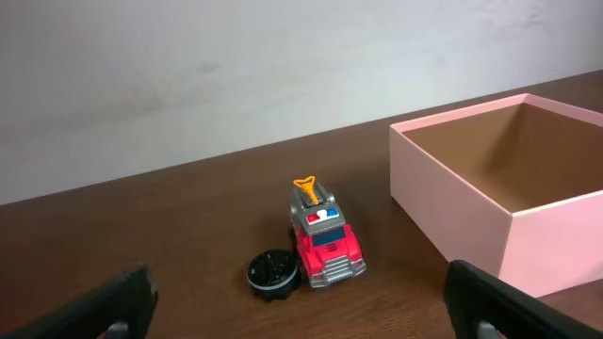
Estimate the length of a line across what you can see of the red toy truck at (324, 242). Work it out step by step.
Physical size ≈ 11.2 cm
Edge pixels: (303, 179), (337, 280)
Size in pixels = √((337 − 303)² + (280 − 179)²) = 107 px
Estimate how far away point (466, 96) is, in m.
0.676
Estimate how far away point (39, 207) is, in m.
0.544
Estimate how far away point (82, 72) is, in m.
0.511
